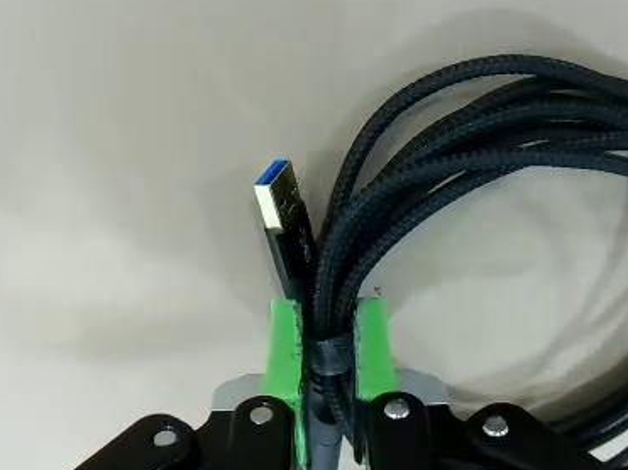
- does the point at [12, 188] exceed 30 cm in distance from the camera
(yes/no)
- No.
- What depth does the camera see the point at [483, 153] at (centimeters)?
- About 13.5 cm.
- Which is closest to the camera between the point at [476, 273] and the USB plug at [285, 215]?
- The USB plug at [285, 215].
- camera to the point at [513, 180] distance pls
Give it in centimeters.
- About 15.3 cm.
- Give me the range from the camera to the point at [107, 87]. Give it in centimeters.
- About 14.0 cm.
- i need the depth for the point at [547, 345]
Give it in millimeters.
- About 180 mm.
